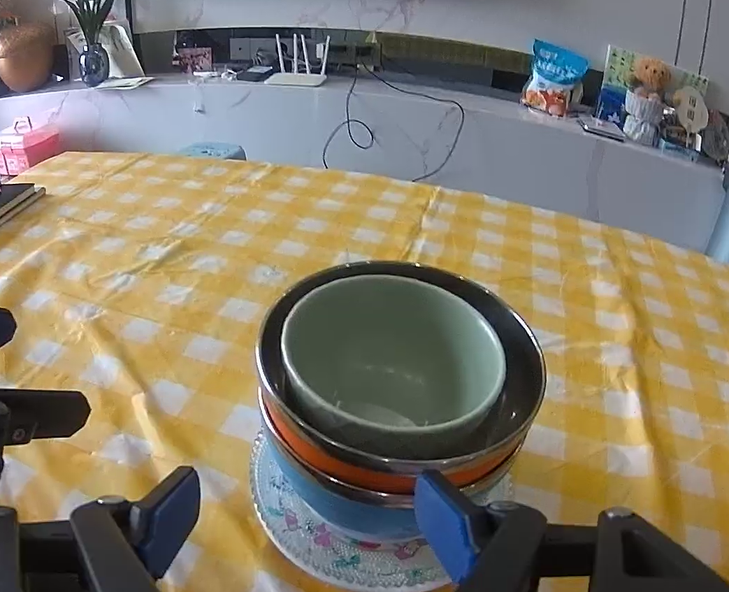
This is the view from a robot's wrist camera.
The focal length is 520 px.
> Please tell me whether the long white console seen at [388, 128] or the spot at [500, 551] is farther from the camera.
the long white console seen at [388, 128]
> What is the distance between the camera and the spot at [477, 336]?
23.9cm
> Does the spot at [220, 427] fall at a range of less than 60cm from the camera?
yes
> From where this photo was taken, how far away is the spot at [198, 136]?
179.8cm
